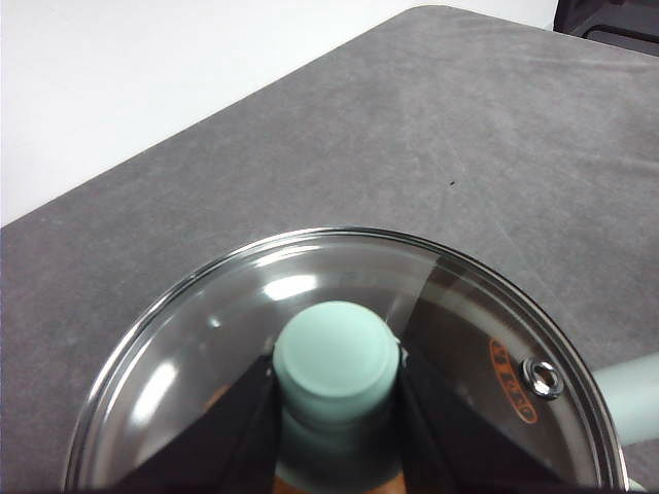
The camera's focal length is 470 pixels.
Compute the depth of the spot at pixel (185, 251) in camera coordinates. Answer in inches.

15.6 in.

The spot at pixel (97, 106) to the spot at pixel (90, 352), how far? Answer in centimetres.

24.7 cm.

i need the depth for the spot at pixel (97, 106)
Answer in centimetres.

45.1 cm.

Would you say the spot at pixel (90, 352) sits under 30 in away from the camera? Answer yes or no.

Yes.

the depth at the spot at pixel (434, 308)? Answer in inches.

7.4 in.

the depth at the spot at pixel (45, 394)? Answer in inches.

12.3 in.

